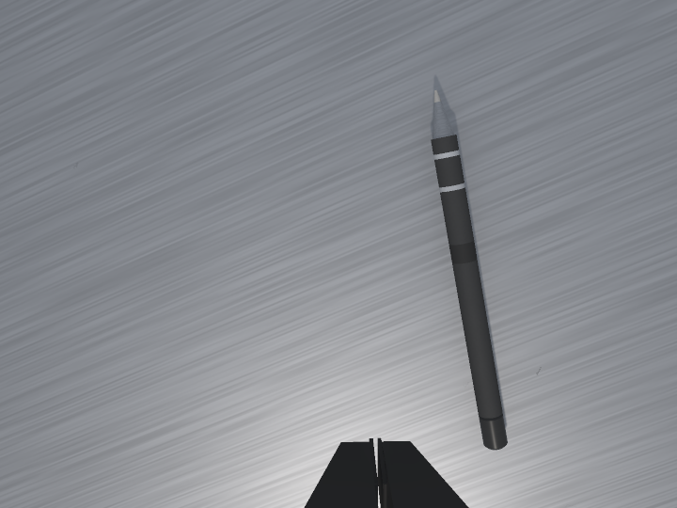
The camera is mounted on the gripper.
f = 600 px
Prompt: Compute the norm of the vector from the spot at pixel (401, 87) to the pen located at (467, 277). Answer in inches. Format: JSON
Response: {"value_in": 2.7}

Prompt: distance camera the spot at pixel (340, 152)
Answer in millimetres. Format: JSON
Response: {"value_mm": 209}

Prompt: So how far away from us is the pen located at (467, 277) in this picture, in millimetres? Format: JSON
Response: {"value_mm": 205}

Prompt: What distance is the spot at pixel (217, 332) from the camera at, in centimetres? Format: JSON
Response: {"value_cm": 22.3}

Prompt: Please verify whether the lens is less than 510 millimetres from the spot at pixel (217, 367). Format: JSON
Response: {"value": true}

